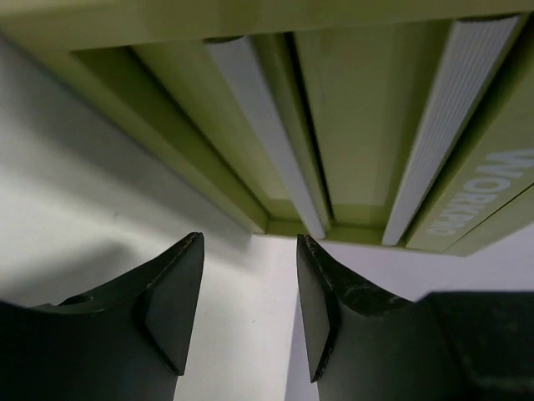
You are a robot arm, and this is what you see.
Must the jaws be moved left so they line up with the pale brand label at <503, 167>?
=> No.
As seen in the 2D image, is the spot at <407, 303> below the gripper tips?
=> Yes.
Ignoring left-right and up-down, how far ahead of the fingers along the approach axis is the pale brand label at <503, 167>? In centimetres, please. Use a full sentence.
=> Ignoring sideways offset, the pale brand label at <503, 167> is ahead of the fingertips along the approach axis by 1.1 centimetres.
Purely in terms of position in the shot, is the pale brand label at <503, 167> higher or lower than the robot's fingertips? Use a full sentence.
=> In the shot, the pale brand label at <503, 167> appears higher than the robot's fingertips.
